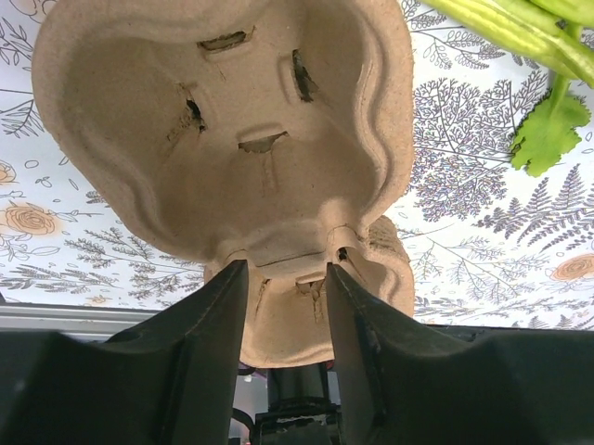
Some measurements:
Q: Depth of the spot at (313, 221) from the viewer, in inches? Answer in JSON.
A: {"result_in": 5.5}
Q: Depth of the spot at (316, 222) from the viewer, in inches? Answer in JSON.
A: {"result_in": 5.5}
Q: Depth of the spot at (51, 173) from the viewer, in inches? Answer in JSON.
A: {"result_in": 7.8}
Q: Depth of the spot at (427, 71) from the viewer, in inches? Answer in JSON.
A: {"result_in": 6.7}
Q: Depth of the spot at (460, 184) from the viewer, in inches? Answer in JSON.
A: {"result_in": 8.9}
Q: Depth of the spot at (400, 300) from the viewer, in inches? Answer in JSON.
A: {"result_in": 6.8}
